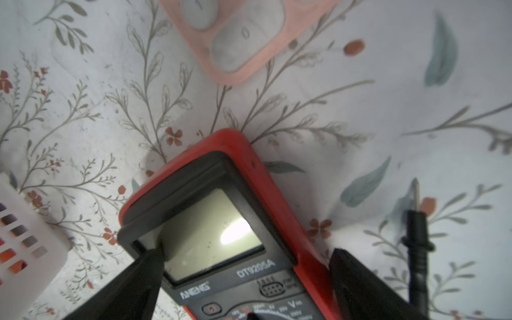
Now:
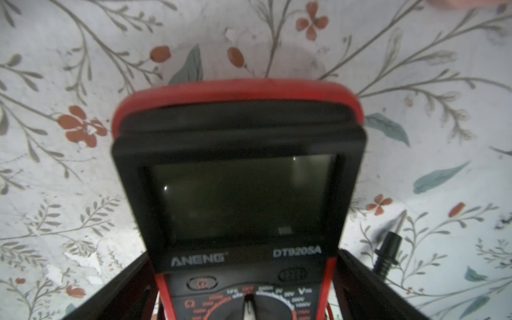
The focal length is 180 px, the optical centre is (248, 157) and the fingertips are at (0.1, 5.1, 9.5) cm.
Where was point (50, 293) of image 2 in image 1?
out of view
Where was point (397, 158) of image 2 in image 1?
[302, 185]
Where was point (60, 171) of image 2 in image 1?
[114, 261]
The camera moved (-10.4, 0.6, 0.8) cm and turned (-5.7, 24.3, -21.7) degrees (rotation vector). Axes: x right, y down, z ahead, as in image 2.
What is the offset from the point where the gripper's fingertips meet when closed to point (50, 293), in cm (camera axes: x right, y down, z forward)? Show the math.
Same point in image 1: out of view, so can't triangulate
Depth by eye ≈ 12.6 cm
Right of the camera ≈ -13.9 cm
Down from the camera ≈ 9.0 cm
Offset = (right, down, depth) - fingertips = (-13.9, 9.0, 12.6) - (0.1, 5.1, 9.5) = (-14.0, 3.9, 3.1) cm
Between the fingers? no
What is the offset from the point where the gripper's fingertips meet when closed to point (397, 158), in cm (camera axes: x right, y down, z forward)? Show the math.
Same point in image 1: (302, 185)
Lens distortion: small
Without the rotation = (302, 185) rotated by (5.7, -24.3, 21.7) degrees = (215, 170)
Disparity in x = 215 - 397 = -182 px
Pixels from centre = 215 - 248 = -33 px
Depth = (focal length × move right - pixels from centre × move ahead) / disparity = (180 × (-10.4) - (-33) × 0.8) / (-182) = (-1872 - (-26.4)) / (-182) = -1845.6 / (-182) = 10.1 cm
Right of the camera = (x - centre x) × depth / focal length = (397 - 248) × 10.1 / 180 = 8.4 cm
Down from the camera = (y - centre y) × depth / focal length = (158 - 157) × 10.1 / 180 = 0.1 cm
Offset = (right, down, depth) - fingertips = (8.4, 0.1, 10.1) - (0.1, 5.1, 9.5) = (8.3, -5.0, 0.6) cm
Between the fingers? no
